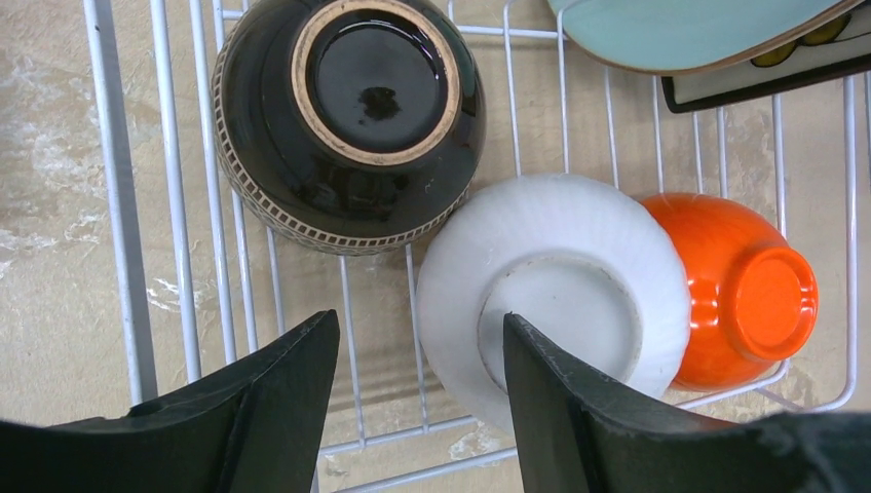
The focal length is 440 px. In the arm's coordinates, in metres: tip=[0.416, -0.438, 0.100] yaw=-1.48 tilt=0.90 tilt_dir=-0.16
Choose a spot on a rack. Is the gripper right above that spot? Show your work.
Rack: at (418, 430)
Spot straight below the gripper: (377, 300)
Gap right in the picture: about 0.023 m
Gap up in the picture: about -0.069 m
Picture right, in the arm's axes = (cos(yaw), sin(yaw)) = (cos(-1.48), sin(-1.48)) = (0.091, -0.996)
Picture up, in the arm's axes = (-sin(yaw), cos(yaw)) = (0.996, 0.091)
Move = gap right * picture right + gap up * picture up = 0.023 * (0.091, -0.996) + (-0.069) * (0.996, 0.091) = (-0.067, -0.029) m
Target = tip + move = (0.416, -0.438) + (-0.067, -0.029) = (0.349, -0.467) m
Distance to move = sqrt((-0.067)^2 + (-0.029)^2) = 0.073 m
Lined up (within 0.02 m)? 0.073 >= 0.02, so no
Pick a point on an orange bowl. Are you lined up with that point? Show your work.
Orange bowl: at (751, 281)
Spot straight below the gripper: (377, 300)
Gap right in the picture: about 0.153 m
Gap up in the picture: about 0.012 m
Picture right, in the arm's axes = (cos(yaw), sin(yaw)) = (cos(-1.48), sin(-1.48)) = (0.091, -0.996)
Picture up, in the arm's axes = (-sin(yaw), cos(yaw)) = (0.996, 0.091)
Move = gap right * picture right + gap up * picture up = 0.153 * (0.091, -0.996) + 0.012 * (0.996, 0.091) = (0.026, -0.151) m
Target = tip + move = (0.416, -0.438) + (0.026, -0.151) = (0.442, -0.589) m
Distance to move = sqrt(0.026^2 + (-0.151)^2) = 0.153 m
Lined up (within 0.02 m)? 0.153 >= 0.02, so no
